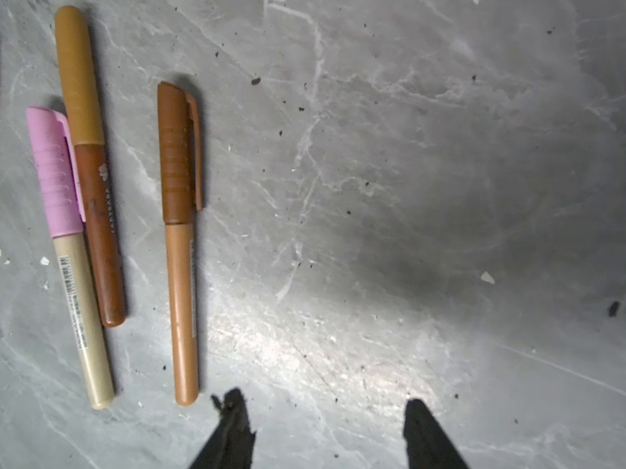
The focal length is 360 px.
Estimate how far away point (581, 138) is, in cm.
14.6
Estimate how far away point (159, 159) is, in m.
0.168
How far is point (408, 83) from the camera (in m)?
0.153
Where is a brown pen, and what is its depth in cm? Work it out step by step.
Location: (175, 104)
Opposite edges: (177, 87), (191, 403)
Apparent size = sqrt((191 - 177)**2 + (403 - 87)**2) = 316 px
Physical size ~ 13.4 cm
Distance = focal length * physical size / apparent size = 360 * 13.4 / 316 = 15.3 cm
